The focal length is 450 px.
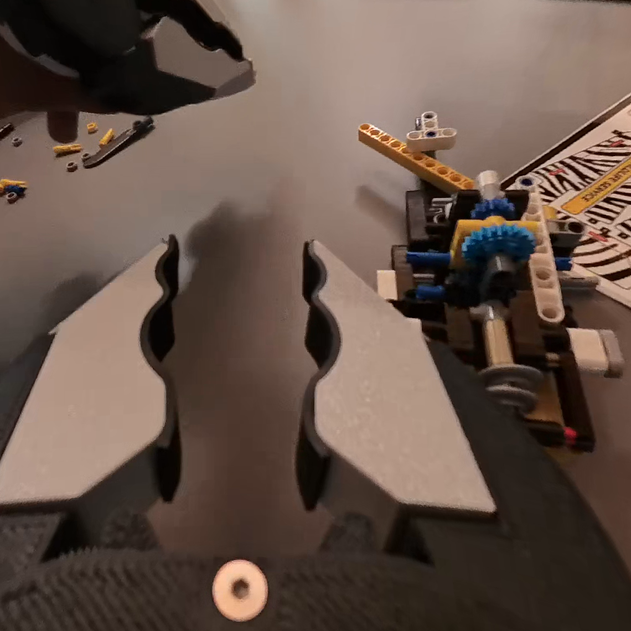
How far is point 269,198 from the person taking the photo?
26.3cm

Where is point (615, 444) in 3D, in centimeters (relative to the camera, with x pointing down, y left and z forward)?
(4.3, -10.0, 17.8)

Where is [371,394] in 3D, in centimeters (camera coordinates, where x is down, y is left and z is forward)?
(1.4, -0.9, 8.3)

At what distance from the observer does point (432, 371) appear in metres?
0.090

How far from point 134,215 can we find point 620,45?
0.345 m

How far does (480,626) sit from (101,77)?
171mm

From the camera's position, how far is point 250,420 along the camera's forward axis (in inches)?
7.30

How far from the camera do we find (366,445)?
7.4 cm

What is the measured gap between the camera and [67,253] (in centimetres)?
24.7

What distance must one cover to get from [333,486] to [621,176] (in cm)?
25.4

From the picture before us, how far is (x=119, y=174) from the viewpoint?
28.8cm

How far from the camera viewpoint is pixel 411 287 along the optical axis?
0.209 meters

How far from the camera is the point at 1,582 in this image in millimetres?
51

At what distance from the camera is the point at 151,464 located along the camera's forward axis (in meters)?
0.069

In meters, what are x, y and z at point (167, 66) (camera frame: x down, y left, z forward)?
(-0.103, 0.062, 0.169)
